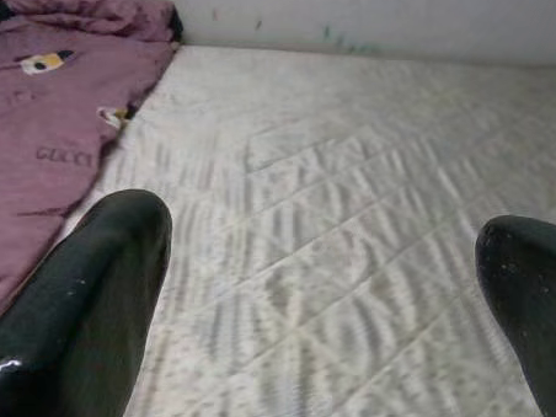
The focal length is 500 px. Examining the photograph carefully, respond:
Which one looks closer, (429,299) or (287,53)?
(429,299)

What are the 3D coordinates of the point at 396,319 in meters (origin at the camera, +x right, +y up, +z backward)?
(0.133, -0.124, -0.557)

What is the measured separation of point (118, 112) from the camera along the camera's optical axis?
899 millimetres

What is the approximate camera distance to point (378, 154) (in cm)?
86.9

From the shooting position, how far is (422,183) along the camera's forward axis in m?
0.797

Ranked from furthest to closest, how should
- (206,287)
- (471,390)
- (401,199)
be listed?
1. (401,199)
2. (206,287)
3. (471,390)

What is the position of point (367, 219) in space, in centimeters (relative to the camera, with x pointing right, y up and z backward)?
(12.7, -1.6, -70.9)

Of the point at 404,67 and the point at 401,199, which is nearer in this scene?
the point at 401,199

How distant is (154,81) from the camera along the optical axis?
41.31 inches

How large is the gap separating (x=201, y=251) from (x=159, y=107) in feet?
1.452

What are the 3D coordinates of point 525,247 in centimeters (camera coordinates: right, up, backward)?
(4.2, -0.7, -8.3)

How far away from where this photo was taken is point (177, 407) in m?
0.460

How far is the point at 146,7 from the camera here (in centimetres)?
117.5

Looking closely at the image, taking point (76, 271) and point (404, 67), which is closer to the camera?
point (76, 271)

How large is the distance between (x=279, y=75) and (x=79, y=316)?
1133 millimetres

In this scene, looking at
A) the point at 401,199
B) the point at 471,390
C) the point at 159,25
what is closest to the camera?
the point at 471,390

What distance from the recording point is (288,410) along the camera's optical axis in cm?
46.1

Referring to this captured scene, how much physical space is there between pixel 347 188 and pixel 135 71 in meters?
0.547

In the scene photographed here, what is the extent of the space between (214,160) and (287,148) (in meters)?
0.131

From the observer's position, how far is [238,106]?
99.4cm

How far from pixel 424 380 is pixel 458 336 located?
7.7 centimetres

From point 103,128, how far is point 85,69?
27.4 centimetres

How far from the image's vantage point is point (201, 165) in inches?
31.76
